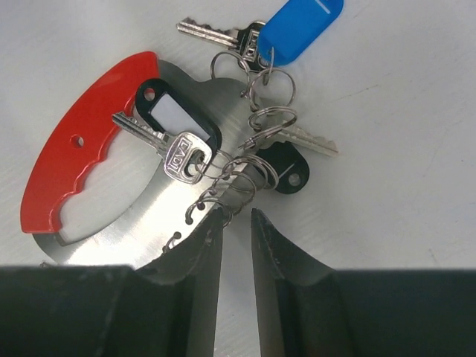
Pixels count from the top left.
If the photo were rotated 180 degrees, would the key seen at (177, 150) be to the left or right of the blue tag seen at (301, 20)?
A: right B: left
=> A
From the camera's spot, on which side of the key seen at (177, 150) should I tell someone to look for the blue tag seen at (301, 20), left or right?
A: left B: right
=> B
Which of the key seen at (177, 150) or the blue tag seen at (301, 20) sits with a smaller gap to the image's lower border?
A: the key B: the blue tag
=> A
